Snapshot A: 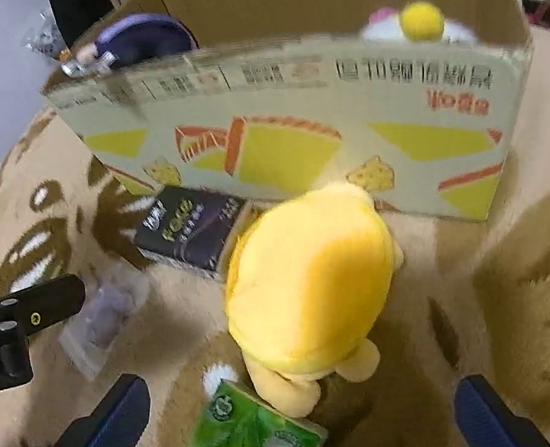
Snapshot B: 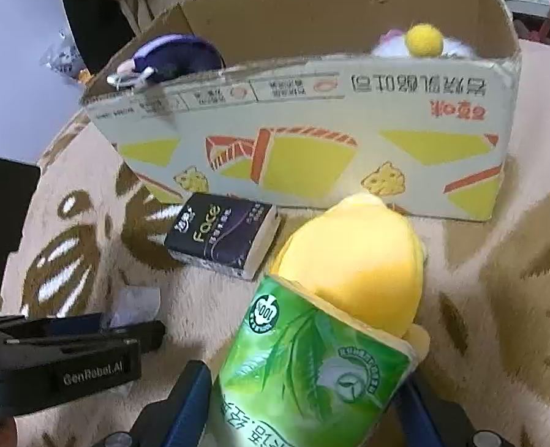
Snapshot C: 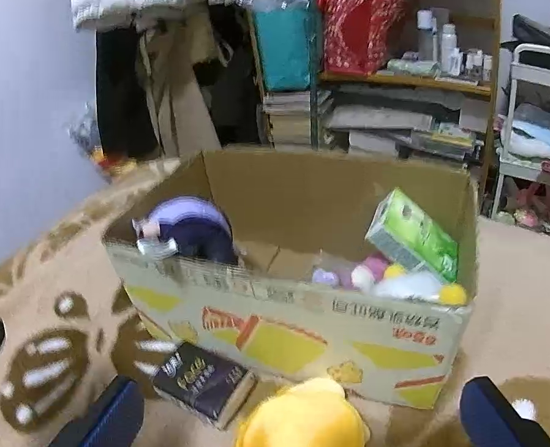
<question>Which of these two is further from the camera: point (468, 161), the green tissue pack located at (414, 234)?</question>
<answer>point (468, 161)</answer>
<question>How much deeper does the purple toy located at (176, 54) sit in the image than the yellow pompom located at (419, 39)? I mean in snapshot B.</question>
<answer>about 4.6 cm</answer>
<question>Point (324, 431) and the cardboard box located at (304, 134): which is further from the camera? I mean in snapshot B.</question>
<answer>the cardboard box located at (304, 134)</answer>
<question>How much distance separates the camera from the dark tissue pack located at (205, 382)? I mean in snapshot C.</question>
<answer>about 24.5 cm</answer>
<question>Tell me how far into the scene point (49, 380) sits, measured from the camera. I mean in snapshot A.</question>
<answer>about 21.7 cm</answer>
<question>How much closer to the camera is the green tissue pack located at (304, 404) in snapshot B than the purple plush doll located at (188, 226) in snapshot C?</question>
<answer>13.7 cm</answer>
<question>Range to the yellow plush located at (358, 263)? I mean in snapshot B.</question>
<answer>about 16.6 cm</answer>
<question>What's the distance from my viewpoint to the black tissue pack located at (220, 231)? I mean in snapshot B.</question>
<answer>about 22.7 cm</answer>
